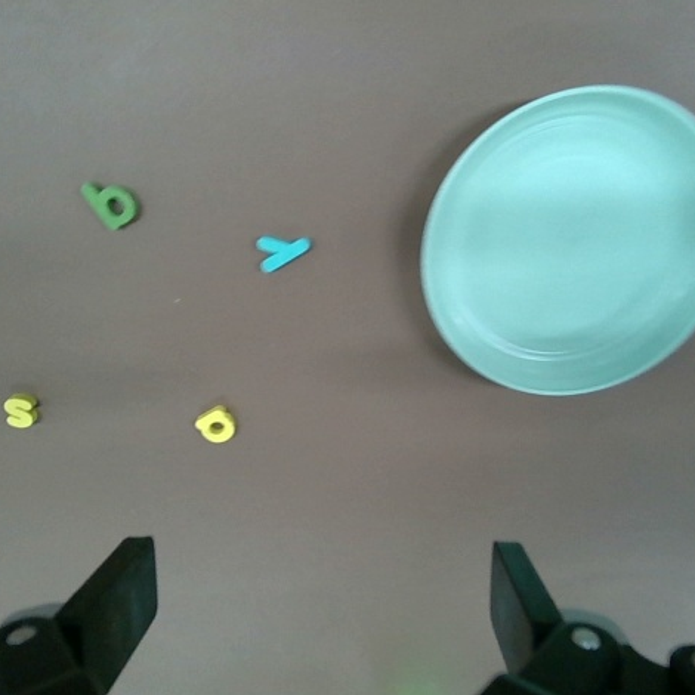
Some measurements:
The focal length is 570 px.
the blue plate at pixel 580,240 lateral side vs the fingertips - right
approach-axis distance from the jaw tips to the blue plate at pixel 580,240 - 23cm
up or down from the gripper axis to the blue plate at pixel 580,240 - up
